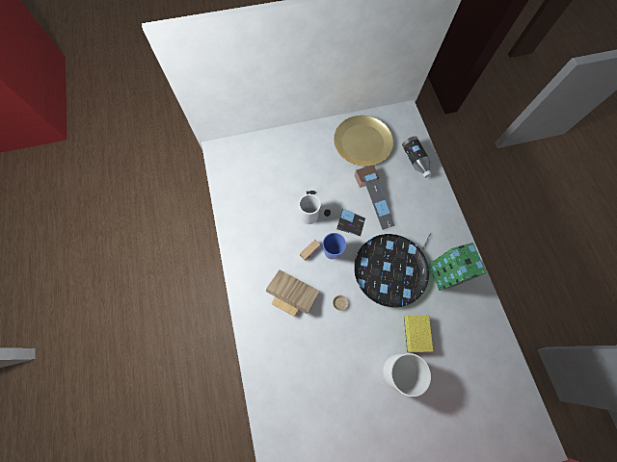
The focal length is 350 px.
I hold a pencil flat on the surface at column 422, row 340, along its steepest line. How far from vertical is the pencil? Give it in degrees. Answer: 90°.
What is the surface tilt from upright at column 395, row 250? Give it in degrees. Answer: 90°.
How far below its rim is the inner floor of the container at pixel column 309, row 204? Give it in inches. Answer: 3.9 in.
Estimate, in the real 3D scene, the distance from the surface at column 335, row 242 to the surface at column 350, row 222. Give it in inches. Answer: 3.9 in.
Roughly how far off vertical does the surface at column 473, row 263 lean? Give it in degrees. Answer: 90°.
